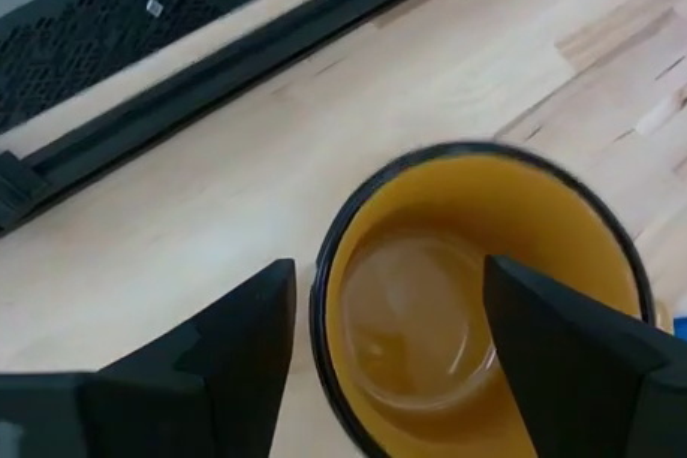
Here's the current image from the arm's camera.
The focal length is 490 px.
**To move the black rail seen at 162,89 closer to the middle of the picture, which way would it have to go, right or left?**
Right

**If the mug seen at 460,324 were pushed directly away from the black rail seen at 162,89, would it move to the left or right in the image?**
Right

**Is the mug seen at 460,324 lost if only the left half of the frame is kept?**
Yes

**In image coordinates where y increases downward, which object has the bigger y value: the black rail seen at 162,89 or the mug seen at 460,324?**
The mug

**Viewed upside down, would the black rail seen at 162,89 look lower in the photo than the mug seen at 460,324?**
Yes

